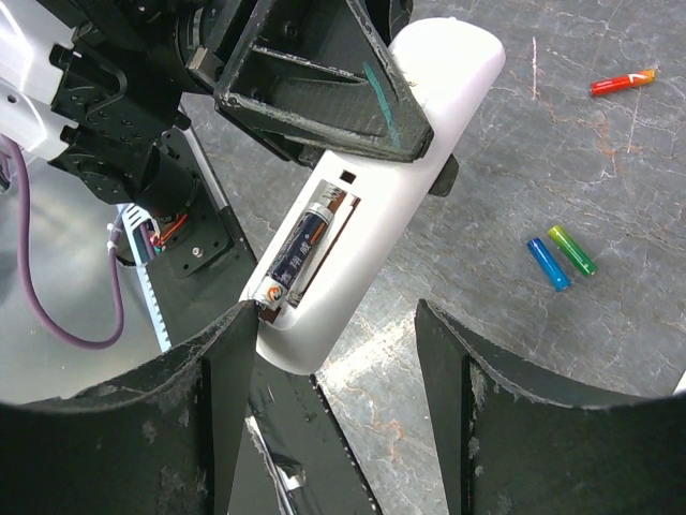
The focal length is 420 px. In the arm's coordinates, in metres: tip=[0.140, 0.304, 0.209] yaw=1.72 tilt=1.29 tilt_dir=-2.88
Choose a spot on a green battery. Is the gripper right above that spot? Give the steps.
Green battery: at (558, 235)
Where the gripper would land: (334, 309)
Gap right in the image: about 0.107 m
Gap up in the image: about 0.092 m
Image right, in the arm's axes = (cos(yaw), sin(yaw)) = (cos(1.72), sin(1.72)) = (-0.149, 0.989)
Image up, in the arm's axes = (-sin(yaw), cos(yaw)) = (-0.989, -0.149)
Move = gap right * image right + gap up * image up = 0.107 * (-0.149, 0.989) + 0.092 * (-0.989, -0.149) = (-0.107, 0.092) m
Goal = tip + move = (0.140, 0.304) + (-0.107, 0.092) = (0.033, 0.396) m
Distance to move = sqrt((-0.107)^2 + 0.092^2) = 0.141 m
Lined up (within 0.02 m)? 0.141 >= 0.02, so no
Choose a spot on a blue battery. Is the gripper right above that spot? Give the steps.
Blue battery: at (558, 278)
Where the gripper would land: (334, 309)
Gap right in the image: about 0.101 m
Gap up in the image: about 0.059 m
Image right, in the arm's axes = (cos(yaw), sin(yaw)) = (cos(1.72), sin(1.72)) = (-0.149, 0.989)
Image up, in the arm's axes = (-sin(yaw), cos(yaw)) = (-0.989, -0.149)
Move = gap right * image right + gap up * image up = 0.101 * (-0.149, 0.989) + 0.059 * (-0.989, -0.149) = (-0.073, 0.091) m
Goal = tip + move = (0.140, 0.304) + (-0.073, 0.091) = (0.067, 0.395) m
Distance to move = sqrt((-0.073)^2 + 0.091^2) = 0.117 m
Lined up (within 0.02 m)? 0.117 >= 0.02, so no
